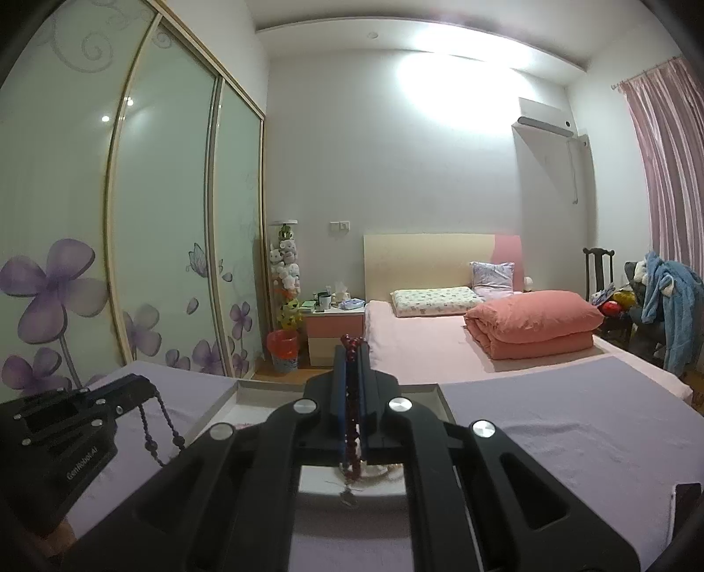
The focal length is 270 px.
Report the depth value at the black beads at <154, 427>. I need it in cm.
About 28.8 centimeters from the camera.
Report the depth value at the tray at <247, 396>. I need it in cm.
About 39.7 centimeters from the camera.
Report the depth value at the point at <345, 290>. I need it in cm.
About 225.8 centimeters from the camera.
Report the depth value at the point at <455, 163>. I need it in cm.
About 211.8 centimeters from the camera.
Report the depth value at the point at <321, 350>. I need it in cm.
About 208.4 centimeters from the camera.
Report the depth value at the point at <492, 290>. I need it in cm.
About 200.2 centimeters from the camera.
